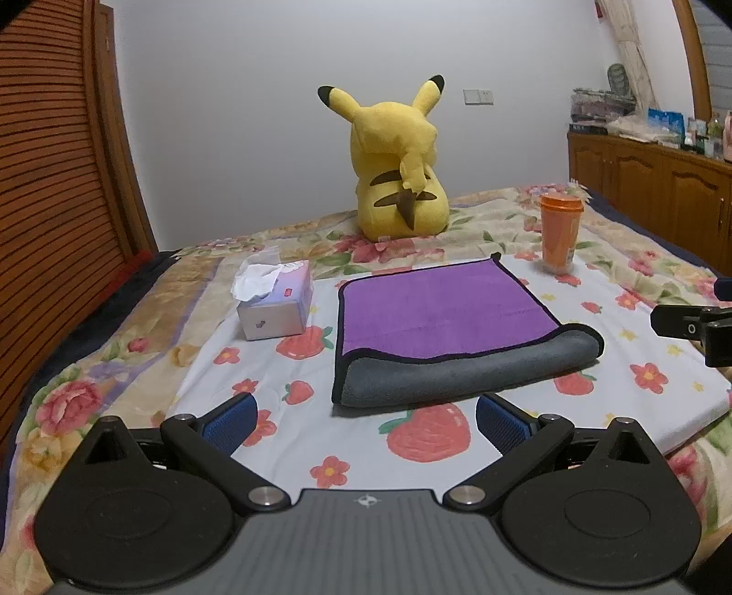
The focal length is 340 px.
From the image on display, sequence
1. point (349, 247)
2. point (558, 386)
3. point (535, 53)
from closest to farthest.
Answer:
point (558, 386), point (349, 247), point (535, 53)

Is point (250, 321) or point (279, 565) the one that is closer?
point (279, 565)

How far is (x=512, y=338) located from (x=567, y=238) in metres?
0.25

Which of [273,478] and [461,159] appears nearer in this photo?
[273,478]

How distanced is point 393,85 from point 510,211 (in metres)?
1.06

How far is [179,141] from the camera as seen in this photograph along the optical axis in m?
1.45

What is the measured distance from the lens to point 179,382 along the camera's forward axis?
0.43 m

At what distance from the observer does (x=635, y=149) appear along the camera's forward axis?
1.08 m

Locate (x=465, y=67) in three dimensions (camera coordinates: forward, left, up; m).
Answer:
(1.407, -0.514, 1.324)

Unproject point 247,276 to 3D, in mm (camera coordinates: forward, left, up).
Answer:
(488, 182, 60)

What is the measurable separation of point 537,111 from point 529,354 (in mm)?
1881

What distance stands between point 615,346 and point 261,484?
431mm

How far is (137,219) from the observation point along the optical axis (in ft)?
4.93

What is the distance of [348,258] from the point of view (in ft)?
2.46

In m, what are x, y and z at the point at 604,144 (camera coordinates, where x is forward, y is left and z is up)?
(1.303, -1.236, 0.902)

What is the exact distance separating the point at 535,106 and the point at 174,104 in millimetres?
2008

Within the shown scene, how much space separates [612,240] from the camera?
684 mm

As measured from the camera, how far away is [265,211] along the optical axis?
1717mm

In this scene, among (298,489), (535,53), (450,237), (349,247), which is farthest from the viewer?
(535,53)

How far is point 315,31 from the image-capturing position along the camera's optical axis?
126.1 centimetres

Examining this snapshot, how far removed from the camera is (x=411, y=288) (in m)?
0.54

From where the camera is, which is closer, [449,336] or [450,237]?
[449,336]

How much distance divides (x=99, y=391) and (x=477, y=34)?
2125 millimetres
